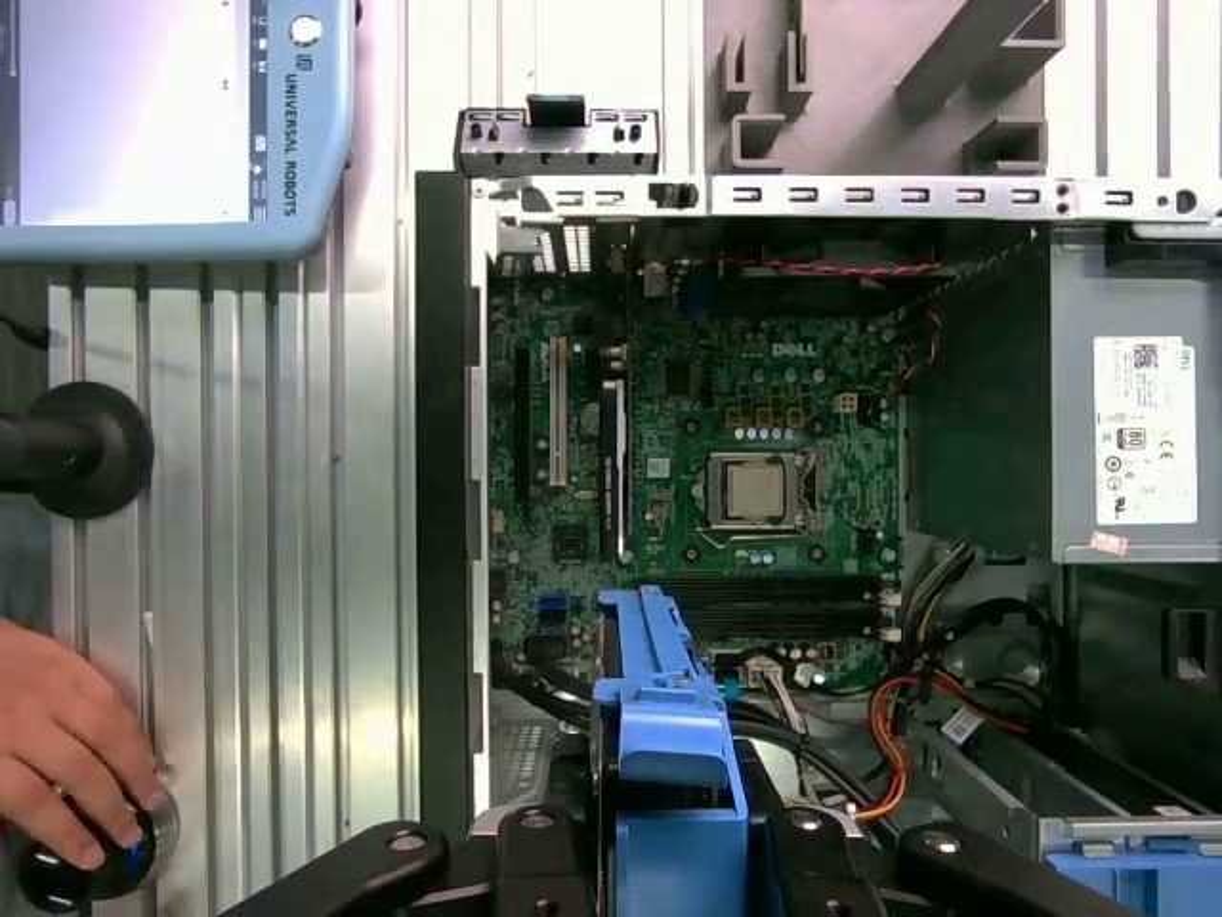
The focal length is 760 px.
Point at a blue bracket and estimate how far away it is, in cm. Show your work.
Position in the image: (680, 854)
Opposite edges: (617, 759), (731, 747)
Size in the image = sqrt((731 - 617)**2 + (759 - 747)**2) = 115 px
Real size ~ 1.8 cm
Depth = focal length * real size / size in the image = 760 * 1.8 / 115 = 11.9 cm
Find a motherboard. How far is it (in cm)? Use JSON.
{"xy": [684, 444], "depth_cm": 44.6}
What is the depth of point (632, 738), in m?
0.12
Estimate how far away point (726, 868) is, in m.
0.11
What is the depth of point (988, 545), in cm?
36.2
